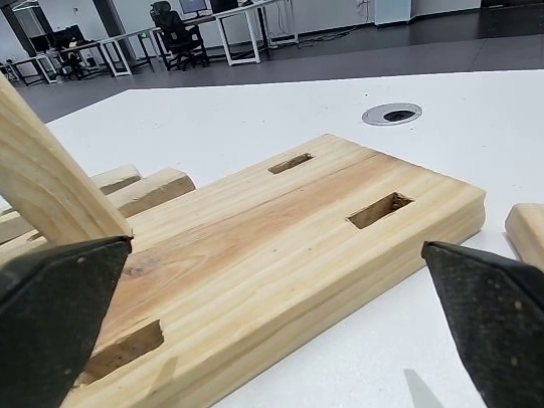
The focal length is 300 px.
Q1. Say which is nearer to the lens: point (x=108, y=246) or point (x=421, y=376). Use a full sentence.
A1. Comparing point (x=108, y=246) and point (x=421, y=376), the smaller distance from the camera belongs to point (x=108, y=246).

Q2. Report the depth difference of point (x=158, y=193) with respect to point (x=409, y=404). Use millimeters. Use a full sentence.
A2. Relative to point (x=409, y=404), point (x=158, y=193) is further back by 144 mm.

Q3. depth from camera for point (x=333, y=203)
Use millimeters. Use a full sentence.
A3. The picture puts point (x=333, y=203) at a depth of 172 mm.

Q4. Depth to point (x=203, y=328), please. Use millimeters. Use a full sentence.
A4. The camera sees point (x=203, y=328) at a depth of 119 mm.

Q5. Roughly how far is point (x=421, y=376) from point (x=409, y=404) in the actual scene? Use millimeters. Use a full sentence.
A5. The direct distance between point (x=421, y=376) and point (x=409, y=404) works out to 12 mm.

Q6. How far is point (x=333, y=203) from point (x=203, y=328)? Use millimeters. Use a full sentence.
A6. distance from point (x=333, y=203) to point (x=203, y=328) is roughly 95 mm

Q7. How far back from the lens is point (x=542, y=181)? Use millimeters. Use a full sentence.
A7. The estimated depth of point (x=542, y=181) from the camera is 188 mm.

